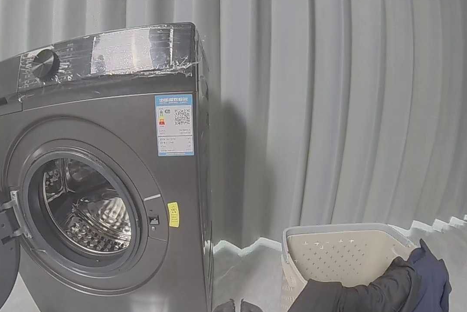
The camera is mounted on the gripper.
1. What length does the blue-and-white label @ (173, 109) have? Report lengths in centimeters. No need to be exact. Return JSON.
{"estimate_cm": 11}
2. When you look at this photo, can you tell me which of the two, the washer @ (86, 197) or the small yellow sticker @ (173, 204), is positioned farther away from the camera that took it? Return JSON.
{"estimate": "washer"}
3. What does the blue-and-white label @ (173, 109) measure across? Report lengths in centimeters. No need to be exact. Return JSON.
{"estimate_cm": 7}
4. Checking: how far is the blue-and-white label @ (173, 109) from my camera right now? Report lengths in centimeters. No need to be exact. Return JSON.
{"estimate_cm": 38}
